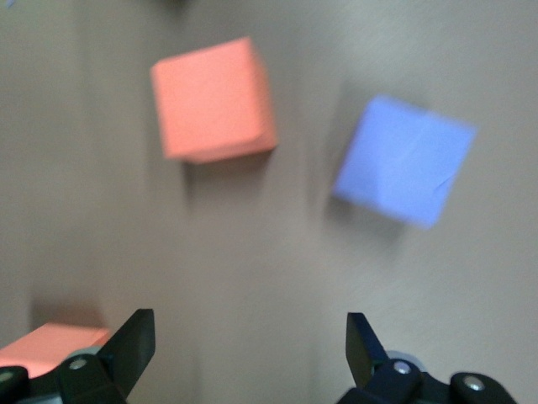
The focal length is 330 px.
Query: The orange block at (212, 90) to the left of the fingertips? Answer yes or no.
Result: yes
Query: Quick one: in the image, is the orange block at (212, 90) right of the purple foam cube at (408, 151) or left of it?
Result: left
Query: which way does the purple foam cube at (408, 151) move in the image to get to the orange block at (212, 90), up or down?
Result: up
